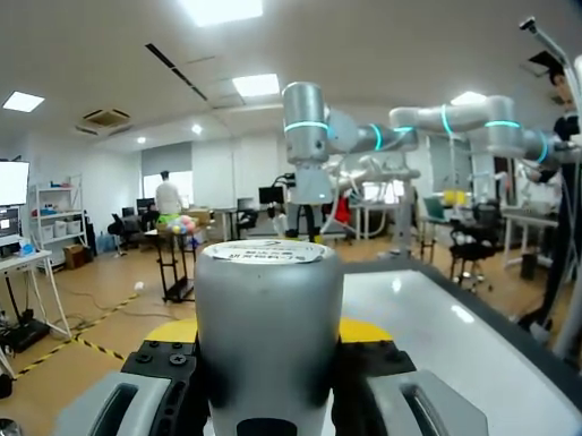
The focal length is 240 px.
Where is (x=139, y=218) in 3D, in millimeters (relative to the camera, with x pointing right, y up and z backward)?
(-3197, -4, -4378)

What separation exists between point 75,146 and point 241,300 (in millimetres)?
5468

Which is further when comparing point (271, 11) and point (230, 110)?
point (230, 110)

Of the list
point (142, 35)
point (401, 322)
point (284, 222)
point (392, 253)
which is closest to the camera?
point (401, 322)

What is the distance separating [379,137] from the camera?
2.318ft

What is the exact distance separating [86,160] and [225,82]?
136.01 inches

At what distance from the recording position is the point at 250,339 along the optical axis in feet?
0.208

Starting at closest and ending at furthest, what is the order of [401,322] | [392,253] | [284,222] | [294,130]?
[401,322], [294,130], [284,222], [392,253]

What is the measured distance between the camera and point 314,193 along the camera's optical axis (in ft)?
1.639

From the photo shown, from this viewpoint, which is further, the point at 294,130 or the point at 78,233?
the point at 78,233

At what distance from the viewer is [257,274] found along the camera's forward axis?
6.5cm

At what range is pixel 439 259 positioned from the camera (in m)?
2.988

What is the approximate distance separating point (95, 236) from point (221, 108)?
370.2 cm

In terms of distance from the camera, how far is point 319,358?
0.070 m

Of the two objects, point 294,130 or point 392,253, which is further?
point 392,253

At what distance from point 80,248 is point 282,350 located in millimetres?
4780

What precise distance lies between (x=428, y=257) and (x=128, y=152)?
6.374 m

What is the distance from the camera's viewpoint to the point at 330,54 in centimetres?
231.2

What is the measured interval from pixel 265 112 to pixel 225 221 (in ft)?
7.394

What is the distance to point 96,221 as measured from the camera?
3.840m

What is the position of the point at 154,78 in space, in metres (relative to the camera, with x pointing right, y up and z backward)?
(-1.672, 1.760, -2.273)

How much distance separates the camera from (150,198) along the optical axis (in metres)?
4.749

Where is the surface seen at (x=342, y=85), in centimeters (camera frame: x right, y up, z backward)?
(80.5, 198.0, -316.1)
